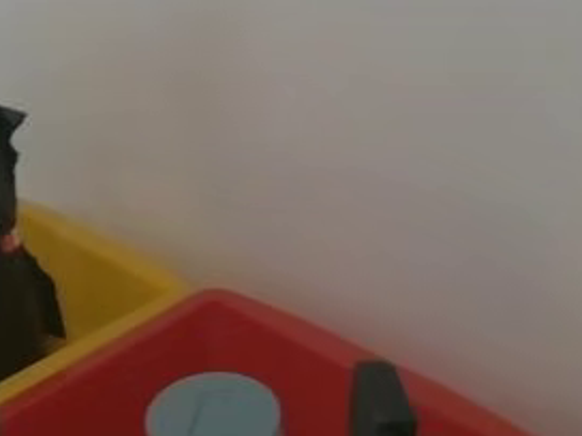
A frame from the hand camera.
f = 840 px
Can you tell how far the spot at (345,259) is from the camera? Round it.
39 cm.
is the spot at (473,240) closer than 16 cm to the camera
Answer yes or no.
No.
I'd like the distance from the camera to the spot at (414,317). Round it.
38 cm.
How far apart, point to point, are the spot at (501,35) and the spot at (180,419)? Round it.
17 cm.
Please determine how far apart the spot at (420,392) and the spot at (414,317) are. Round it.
5 cm.
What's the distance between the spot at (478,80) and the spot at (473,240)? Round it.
6 cm.
